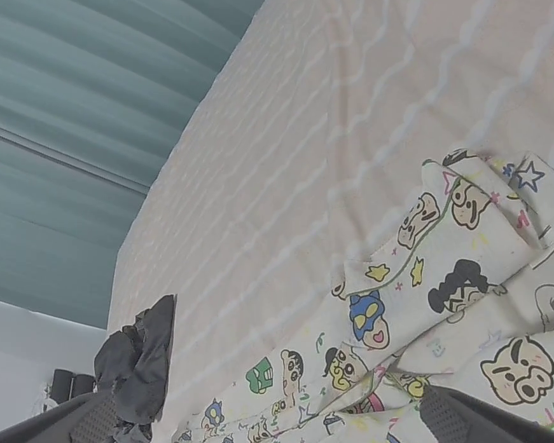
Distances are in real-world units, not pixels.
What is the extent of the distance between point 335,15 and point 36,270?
245.6cm

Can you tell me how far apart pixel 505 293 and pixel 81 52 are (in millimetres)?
1757

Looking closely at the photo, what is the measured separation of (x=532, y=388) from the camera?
0.490 feet

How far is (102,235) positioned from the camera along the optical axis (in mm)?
1989

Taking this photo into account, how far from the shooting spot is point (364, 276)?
0.303 metres

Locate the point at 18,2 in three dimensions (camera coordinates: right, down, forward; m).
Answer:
(-1.147, -1.000, 1.054)

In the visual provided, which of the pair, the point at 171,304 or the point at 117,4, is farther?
the point at 117,4

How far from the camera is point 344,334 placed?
298 millimetres

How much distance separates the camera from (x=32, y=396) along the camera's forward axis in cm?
194.6

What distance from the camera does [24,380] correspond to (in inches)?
76.88

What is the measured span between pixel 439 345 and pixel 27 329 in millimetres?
2934

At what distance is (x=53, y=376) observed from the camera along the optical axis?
210.6 cm

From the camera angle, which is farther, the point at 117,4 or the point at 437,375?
the point at 117,4

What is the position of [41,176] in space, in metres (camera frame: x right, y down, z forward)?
(-1.347, -0.267, 1.612)

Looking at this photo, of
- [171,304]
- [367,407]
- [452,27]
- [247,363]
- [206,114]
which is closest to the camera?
[367,407]

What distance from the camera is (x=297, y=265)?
0.410 meters

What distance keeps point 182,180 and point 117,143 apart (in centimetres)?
84.0

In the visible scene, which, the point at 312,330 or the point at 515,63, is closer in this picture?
the point at 515,63

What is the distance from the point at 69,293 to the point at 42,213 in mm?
776

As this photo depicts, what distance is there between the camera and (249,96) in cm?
81.7

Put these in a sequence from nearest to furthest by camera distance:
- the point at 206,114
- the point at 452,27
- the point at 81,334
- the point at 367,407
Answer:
the point at 367,407
the point at 452,27
the point at 206,114
the point at 81,334

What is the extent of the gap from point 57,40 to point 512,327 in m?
1.814

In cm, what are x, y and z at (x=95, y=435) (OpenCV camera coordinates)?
(-5.0, 6.0, 7.4)
